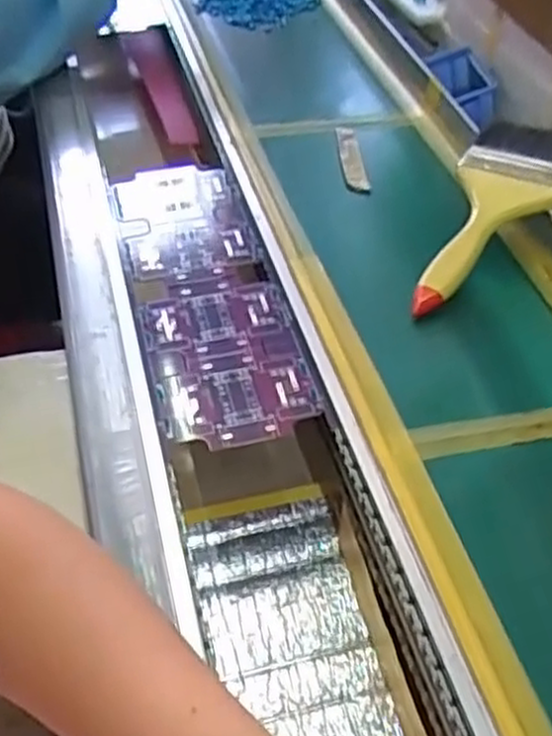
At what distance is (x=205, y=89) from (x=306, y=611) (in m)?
0.644

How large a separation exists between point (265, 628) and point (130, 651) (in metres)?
0.218

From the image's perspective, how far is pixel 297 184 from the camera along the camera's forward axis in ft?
2.281

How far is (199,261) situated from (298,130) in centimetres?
19.4

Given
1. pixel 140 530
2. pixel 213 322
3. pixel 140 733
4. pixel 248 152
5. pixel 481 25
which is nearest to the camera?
pixel 140 733

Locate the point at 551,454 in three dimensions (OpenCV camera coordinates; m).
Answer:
(0.169, 0.054, 0.477)

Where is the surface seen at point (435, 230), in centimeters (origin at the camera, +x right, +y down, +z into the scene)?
(12.4, -10.5, 61.4)

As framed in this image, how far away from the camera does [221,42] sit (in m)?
0.917

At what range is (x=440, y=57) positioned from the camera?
93.4cm

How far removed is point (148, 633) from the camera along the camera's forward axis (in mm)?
311

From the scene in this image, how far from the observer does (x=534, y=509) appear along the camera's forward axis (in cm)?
45.8

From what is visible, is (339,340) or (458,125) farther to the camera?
(458,125)

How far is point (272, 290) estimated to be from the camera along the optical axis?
1.945 feet

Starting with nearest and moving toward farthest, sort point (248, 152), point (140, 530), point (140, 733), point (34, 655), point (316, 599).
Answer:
point (140, 733) < point (34, 655) < point (140, 530) < point (316, 599) < point (248, 152)

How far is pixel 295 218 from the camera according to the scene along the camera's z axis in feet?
2.217

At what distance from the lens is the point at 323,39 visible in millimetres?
907

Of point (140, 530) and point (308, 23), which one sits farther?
point (308, 23)

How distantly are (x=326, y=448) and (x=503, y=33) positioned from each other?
0.543 m

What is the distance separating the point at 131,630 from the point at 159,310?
308mm

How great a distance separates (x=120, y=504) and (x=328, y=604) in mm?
161

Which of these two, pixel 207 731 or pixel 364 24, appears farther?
pixel 364 24

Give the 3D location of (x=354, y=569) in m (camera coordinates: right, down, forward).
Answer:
(0.054, 0.139, 0.532)

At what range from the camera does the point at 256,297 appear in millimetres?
588
